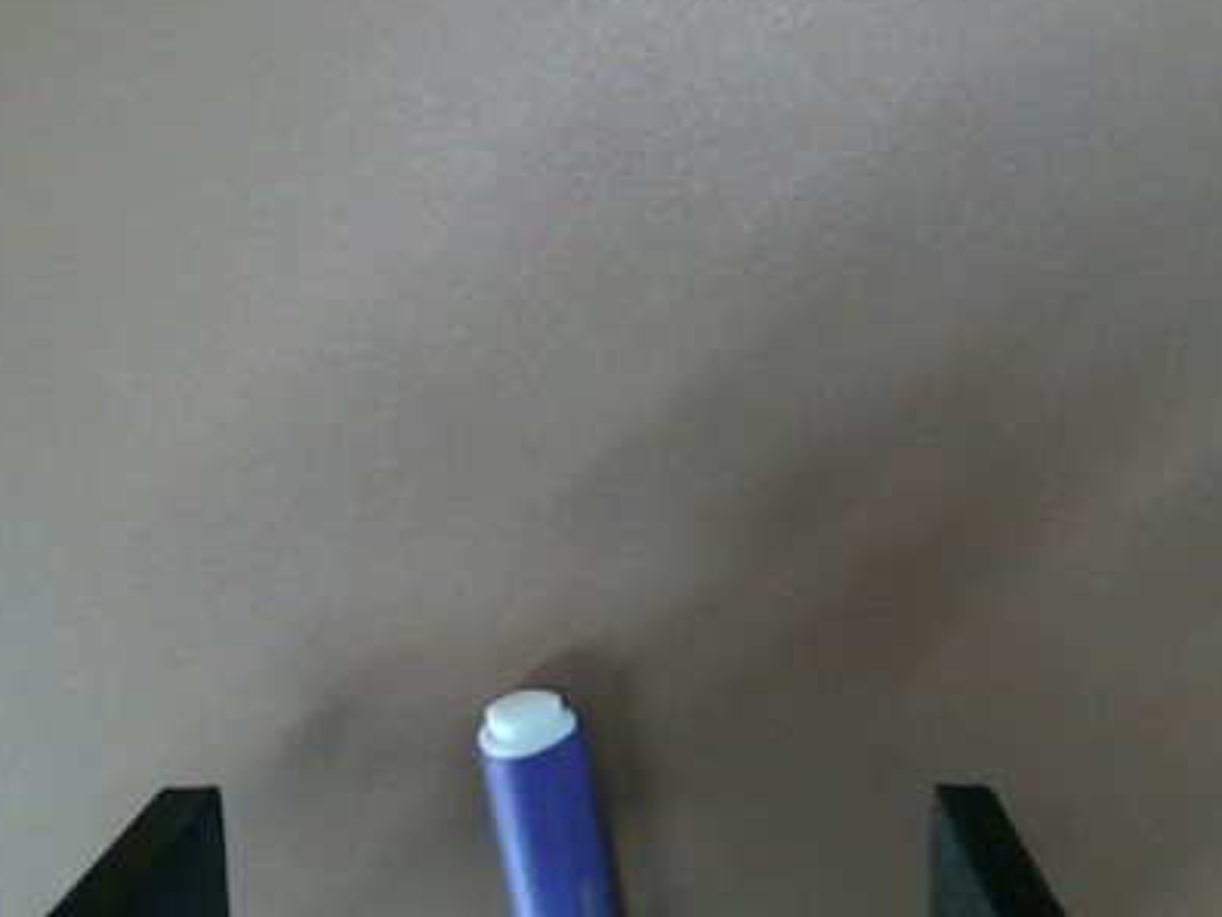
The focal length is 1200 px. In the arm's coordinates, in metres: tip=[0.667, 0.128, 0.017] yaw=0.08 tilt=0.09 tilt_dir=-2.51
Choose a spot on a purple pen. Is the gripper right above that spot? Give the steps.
Purple pen: at (563, 900)
Where the gripper would land: (585, 794)
Gap right in the image ≈ -0.003 m
Gap up in the image ≈ -0.016 m
Image right, in the arm's axes = (cos(yaw), sin(yaw)) = (cos(0.08), sin(0.08)) = (0.997, 0.080)
Image up, in the arm's axes = (-sin(yaw), cos(yaw)) = (-0.080, 0.997)
Move = gap right × image right + gap up × image up = -0.003 × (0.997, 0.080) + (-0.016) × (-0.080, 0.997) = (-0.002, -0.016) m
New position = tip + move = (0.667, 0.128) + (-0.002, -0.016) = (0.665, 0.112) m
Length of the move = √((-0.002)² + (-0.016)²) = 0.016 m
Lined up (within 0.02 m)? 0.016 < 0.02, so yes
